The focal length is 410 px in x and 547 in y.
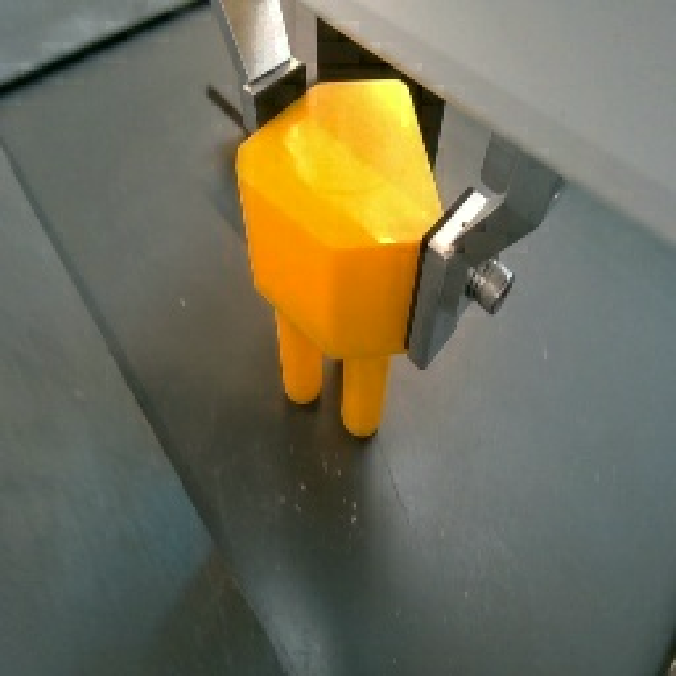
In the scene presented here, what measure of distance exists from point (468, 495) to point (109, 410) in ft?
0.53

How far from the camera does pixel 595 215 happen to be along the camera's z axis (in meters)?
0.27

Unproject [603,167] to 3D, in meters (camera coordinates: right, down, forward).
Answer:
(0.043, -0.020, 0.064)

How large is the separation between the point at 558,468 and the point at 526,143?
0.514ft

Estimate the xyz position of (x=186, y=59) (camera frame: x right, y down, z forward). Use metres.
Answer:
(-0.129, -0.188, 0.367)

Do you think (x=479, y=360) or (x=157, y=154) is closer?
(x=479, y=360)

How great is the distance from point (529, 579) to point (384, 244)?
128mm

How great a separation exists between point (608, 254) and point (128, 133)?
1.128 ft

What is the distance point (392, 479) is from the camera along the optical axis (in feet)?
0.62

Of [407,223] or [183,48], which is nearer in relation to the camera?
[407,223]

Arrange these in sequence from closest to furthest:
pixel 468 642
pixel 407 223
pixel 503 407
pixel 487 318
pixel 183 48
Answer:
pixel 407 223
pixel 468 642
pixel 503 407
pixel 487 318
pixel 183 48

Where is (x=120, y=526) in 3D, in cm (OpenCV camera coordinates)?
(-7.5, 5.1, 14.6)

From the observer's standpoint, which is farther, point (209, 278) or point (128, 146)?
point (128, 146)

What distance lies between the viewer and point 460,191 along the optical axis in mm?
280

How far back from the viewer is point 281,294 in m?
0.14

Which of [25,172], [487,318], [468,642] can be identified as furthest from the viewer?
[25,172]

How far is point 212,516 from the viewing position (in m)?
0.18

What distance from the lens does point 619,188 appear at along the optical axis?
0.206 ft

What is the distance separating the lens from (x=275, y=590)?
0.17 meters

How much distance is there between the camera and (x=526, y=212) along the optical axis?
91 mm

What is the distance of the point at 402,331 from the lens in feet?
0.45

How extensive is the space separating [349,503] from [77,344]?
0.465 feet

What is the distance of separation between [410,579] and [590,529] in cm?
8.1
